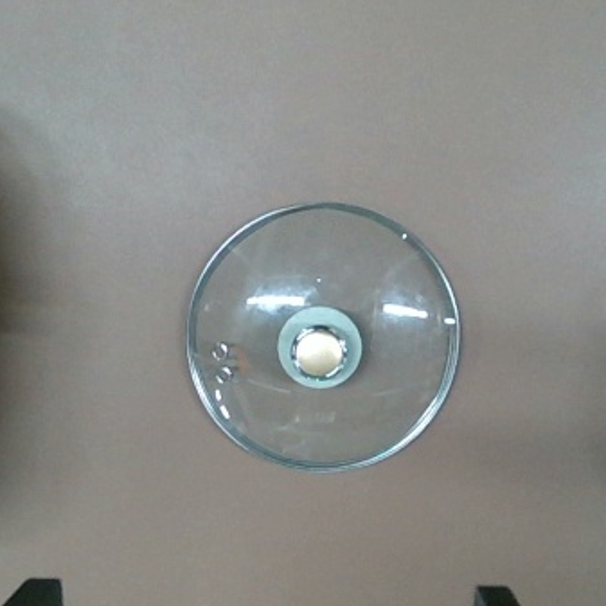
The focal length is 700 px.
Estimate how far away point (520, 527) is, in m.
0.650
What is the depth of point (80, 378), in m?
0.637
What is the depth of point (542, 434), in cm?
63.4
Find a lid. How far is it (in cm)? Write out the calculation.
Pixel: (326, 315)
Edge pixels: (187, 337), (459, 337)
Size in the image = 459 - 187 = 272 px
True size: about 24.2 cm
Distance from the camera = focal length * true size / size in the image = 700 * 24.2 / 272 = 62.3 cm
